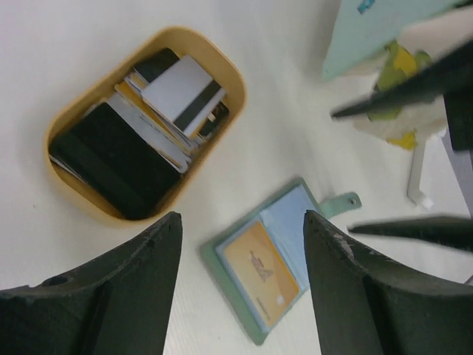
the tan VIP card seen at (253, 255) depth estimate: 306 millimetres
